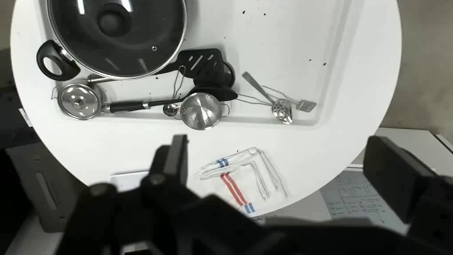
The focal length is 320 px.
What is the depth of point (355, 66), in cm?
73.7
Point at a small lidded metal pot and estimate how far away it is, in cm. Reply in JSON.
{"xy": [79, 102], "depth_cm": 74.8}
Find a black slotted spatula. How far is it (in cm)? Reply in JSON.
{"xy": [199, 63], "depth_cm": 69.9}
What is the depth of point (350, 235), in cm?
9.3
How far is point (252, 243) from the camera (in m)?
0.081
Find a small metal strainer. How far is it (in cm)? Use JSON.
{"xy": [201, 111], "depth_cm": 73.0}
